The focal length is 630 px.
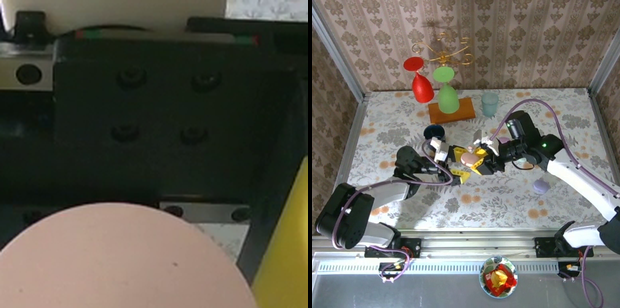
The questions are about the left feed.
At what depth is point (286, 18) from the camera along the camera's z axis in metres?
0.581

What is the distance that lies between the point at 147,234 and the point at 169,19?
0.250 feet

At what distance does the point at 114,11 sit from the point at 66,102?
2.4 cm

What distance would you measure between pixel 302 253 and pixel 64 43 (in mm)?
65

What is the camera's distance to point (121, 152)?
0.148 metres

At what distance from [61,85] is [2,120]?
18mm

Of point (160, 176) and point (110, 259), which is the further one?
point (160, 176)

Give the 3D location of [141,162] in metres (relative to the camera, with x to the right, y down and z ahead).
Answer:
(-0.003, 0.002, 0.151)

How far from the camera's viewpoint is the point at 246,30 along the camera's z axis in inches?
5.87

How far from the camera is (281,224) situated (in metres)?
0.133

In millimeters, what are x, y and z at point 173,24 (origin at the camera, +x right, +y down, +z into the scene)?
(4, -29, 150)

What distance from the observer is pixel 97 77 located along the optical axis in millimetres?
135

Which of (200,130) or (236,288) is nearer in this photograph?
(236,288)

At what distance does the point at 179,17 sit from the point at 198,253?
7.8 cm

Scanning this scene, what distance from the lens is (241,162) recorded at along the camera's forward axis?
6.01 inches

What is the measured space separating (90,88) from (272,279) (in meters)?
0.056

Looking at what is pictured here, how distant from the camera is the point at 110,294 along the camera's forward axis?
80 mm

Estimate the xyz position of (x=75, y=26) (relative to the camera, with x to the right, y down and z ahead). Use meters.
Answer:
(-0.018, -0.029, 0.147)

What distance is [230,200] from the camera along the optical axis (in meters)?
0.161

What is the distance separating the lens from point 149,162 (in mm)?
151
